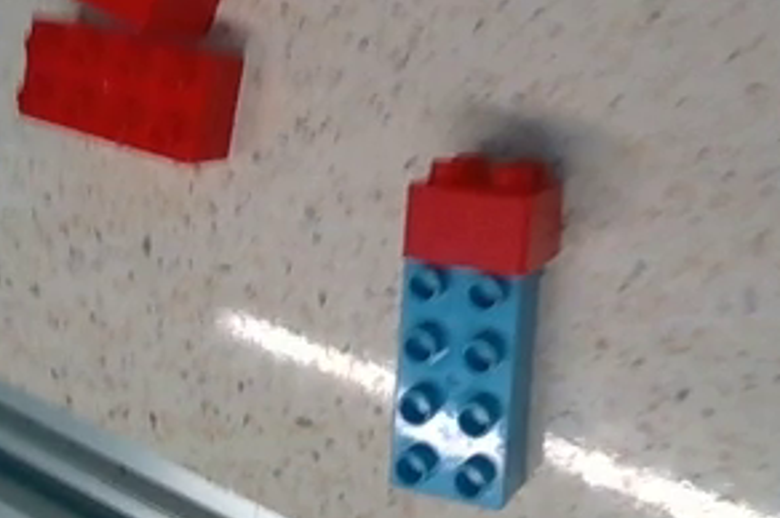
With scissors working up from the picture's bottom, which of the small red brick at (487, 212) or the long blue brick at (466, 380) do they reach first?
The long blue brick
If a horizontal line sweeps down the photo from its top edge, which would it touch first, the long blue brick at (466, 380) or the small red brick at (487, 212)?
The small red brick
